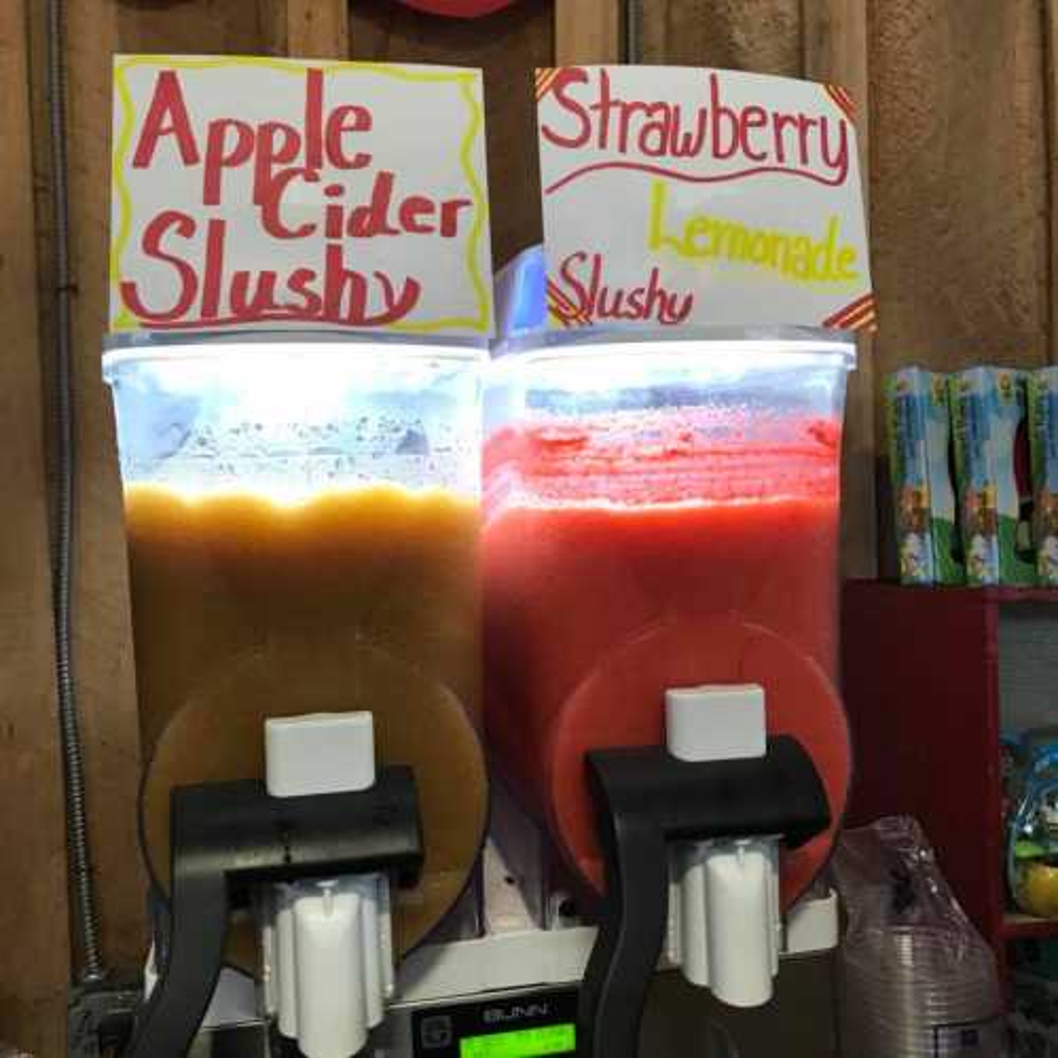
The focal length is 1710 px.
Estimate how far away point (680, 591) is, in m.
0.883
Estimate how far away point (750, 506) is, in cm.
89.3
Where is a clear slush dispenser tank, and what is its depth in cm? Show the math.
Position in the image: (307, 568)
Edges: (252, 343), (405, 944)
Size in pixels = √((405 - 252)² + (944 - 343)²) = 620 px
Physical size ≈ 30.9 cm
Distance = focal length × physical size / size in pixels = 1710 × 30.9 / 620 = 85.2 cm
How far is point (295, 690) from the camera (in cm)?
84.5
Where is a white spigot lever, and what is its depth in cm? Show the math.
Position in the image: (724, 868)
Edges: (712, 686), (733, 1004)
Size in pixels = √((733 - 712)² + (1004 - 686)²) = 319 px
Physical size ≈ 15.6 cm
Distance = focal length × physical size / size in pixels = 1710 × 15.6 / 319 = 83.6 cm
